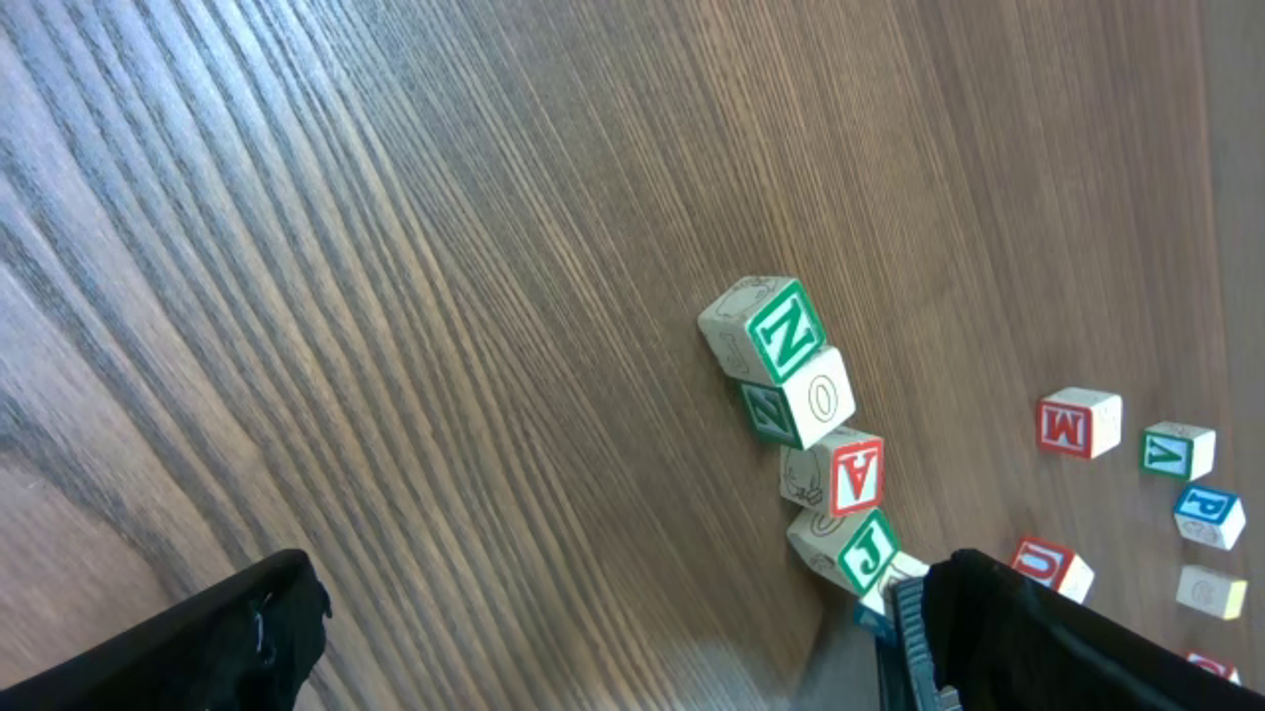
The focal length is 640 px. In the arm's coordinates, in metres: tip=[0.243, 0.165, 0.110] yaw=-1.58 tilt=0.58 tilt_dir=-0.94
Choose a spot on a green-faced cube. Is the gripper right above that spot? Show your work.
Green-faced cube: pixel (761, 328)
Where the gripper would land: (445, 419)
Error right in the picture: about 0.104 m
Error up in the picture: about 0.029 m
Picture right, in the arm's axes = (cos(yaw), sin(yaw)) = (cos(-1.58), sin(-1.58)) = (-0.009, -1.000)
Picture up, in the arm's axes = (-sin(yaw), cos(yaw)) = (1.000, -0.009)
Move = error right * picture right + error up * picture up = 0.104 * (-0.009, -1.000) + 0.029 * (1.000, -0.009) = (0.028, -0.104) m
Goal = tip + move = (0.243, 0.165) + (0.028, -0.104) = (0.271, 0.061) m
Distance to move = sqrt(0.028^2 + (-0.104)^2) = 0.108 m
Lined up (within 0.02 m)? 0.108 >= 0.02, so no
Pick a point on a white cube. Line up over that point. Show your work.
White cube: pixel (1078, 413)
Where the gripper would land: (445, 419)
Error right in the picture: about 0.338 m
Error up in the picture: about -0.024 m
Picture right, in the arm's axes = (cos(yaw), sin(yaw)) = (cos(-1.58), sin(-1.58)) = (-0.009, -1.000)
Picture up, in the arm's axes = (-sin(yaw), cos(yaw)) = (1.000, -0.009)
Move = error right * picture right + error up * picture up = 0.338 * (-0.009, -1.000) + (-0.024) * (1.000, -0.009) = (-0.027, -0.338) m
Goal = tip + move = (0.243, 0.165) + (-0.027, -0.338) = (0.216, -0.173) m
Distance to move = sqrt((-0.027)^2 + (-0.338)^2) = 0.339 m
Already lined up (within 0.02 m)? 0.339 >= 0.02, so no
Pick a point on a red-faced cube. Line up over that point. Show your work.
Red-faced cube: pixel (833, 473)
Where the gripper would land: (445, 419)
Error right in the picture: about 0.142 m
Error up in the picture: about -0.029 m
Picture right, in the arm's axes = (cos(yaw), sin(yaw)) = (cos(-1.58), sin(-1.58)) = (-0.009, -1.000)
Picture up, in the arm's axes = (-sin(yaw), cos(yaw)) = (1.000, -0.009)
Move = error right * picture right + error up * picture up = 0.142 * (-0.009, -1.000) + (-0.029) * (1.000, -0.009) = (-0.030, -0.142) m
Goal = tip + move = (0.243, 0.165) + (-0.030, -0.142) = (0.213, 0.023) m
Distance to move = sqrt((-0.030)^2 + (-0.142)^2) = 0.145 m
Already lined up (within 0.02 m)? 0.145 >= 0.02, so no
